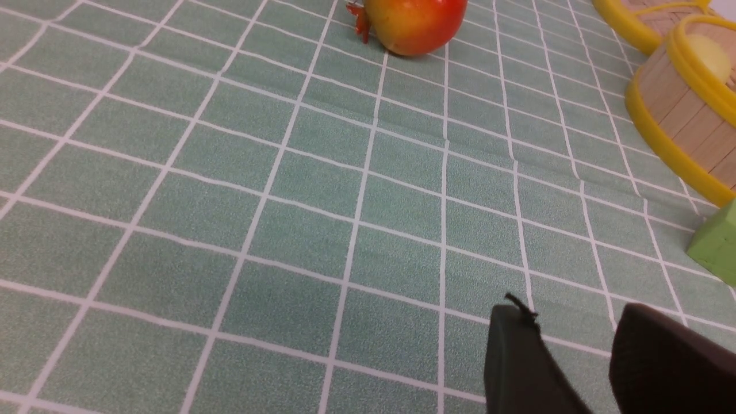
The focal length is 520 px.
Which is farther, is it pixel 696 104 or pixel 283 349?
pixel 696 104

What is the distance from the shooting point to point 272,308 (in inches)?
8.76

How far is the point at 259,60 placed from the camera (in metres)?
0.34

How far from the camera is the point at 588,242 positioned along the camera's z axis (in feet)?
1.05

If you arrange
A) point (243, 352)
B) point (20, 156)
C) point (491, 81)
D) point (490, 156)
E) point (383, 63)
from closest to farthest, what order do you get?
point (243, 352)
point (20, 156)
point (490, 156)
point (383, 63)
point (491, 81)

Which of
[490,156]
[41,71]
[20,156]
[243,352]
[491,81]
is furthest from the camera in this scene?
[491,81]

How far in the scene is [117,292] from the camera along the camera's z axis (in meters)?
0.21

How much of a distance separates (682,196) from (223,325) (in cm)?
35.0

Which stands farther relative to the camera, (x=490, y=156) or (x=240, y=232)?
(x=490, y=156)

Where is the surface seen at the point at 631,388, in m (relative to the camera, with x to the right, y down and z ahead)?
(0.055, 0.037, 0.110)

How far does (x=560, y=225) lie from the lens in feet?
1.06

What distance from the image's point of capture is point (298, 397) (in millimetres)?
201

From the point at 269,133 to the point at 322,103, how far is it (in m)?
0.05

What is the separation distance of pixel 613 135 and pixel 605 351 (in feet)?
0.72

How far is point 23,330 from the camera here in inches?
7.34

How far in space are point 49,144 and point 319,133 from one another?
0.452ft

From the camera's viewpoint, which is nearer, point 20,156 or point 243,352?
point 243,352

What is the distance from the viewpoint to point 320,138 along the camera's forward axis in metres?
0.31

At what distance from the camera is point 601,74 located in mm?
499

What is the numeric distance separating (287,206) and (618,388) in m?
0.18

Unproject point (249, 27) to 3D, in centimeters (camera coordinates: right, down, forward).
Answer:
(-8.5, -13.0, 36.3)

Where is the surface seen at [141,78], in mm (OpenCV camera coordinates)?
(-130, -76, 294)

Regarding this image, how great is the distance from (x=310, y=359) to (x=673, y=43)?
15.68 inches
